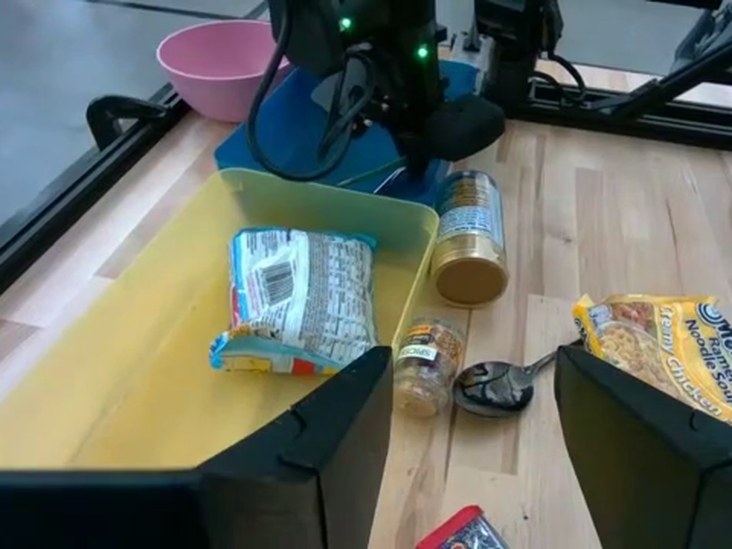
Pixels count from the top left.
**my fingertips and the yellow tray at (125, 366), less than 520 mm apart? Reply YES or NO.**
YES.

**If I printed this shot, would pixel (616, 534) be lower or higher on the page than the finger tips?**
Lower.

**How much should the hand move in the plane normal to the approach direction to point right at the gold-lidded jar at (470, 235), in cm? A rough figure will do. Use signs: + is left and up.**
[-2, -4]

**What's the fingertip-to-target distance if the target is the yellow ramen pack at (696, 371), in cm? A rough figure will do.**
27

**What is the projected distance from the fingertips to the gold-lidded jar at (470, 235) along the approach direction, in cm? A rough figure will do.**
26

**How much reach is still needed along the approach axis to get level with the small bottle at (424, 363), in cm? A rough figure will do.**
18

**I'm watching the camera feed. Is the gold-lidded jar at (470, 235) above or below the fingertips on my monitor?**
Above.

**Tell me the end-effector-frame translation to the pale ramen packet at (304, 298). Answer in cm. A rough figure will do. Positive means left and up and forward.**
[+9, -7, +20]

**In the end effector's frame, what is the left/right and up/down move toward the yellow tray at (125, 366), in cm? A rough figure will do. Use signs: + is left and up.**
[+22, -11]

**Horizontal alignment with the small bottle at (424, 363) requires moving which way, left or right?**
left

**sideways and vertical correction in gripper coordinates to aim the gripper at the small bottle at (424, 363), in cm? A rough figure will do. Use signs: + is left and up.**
[+2, -10]

